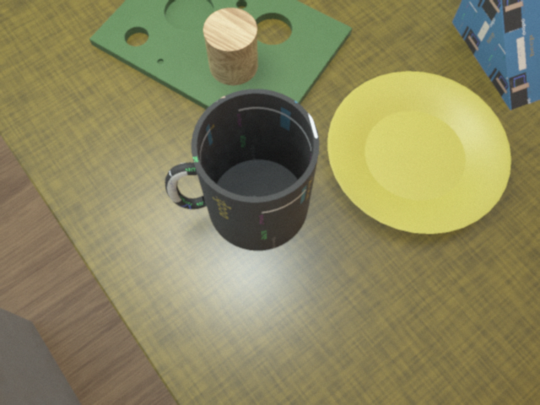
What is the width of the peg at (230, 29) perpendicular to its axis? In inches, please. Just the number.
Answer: 1.9
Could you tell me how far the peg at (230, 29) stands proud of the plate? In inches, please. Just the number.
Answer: 2.1
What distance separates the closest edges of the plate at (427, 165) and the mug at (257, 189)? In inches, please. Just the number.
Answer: 1.0
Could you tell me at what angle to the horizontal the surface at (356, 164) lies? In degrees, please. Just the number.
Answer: 24
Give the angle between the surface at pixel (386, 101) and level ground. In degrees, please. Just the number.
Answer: 23
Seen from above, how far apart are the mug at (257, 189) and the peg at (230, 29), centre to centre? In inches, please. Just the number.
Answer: 5.8
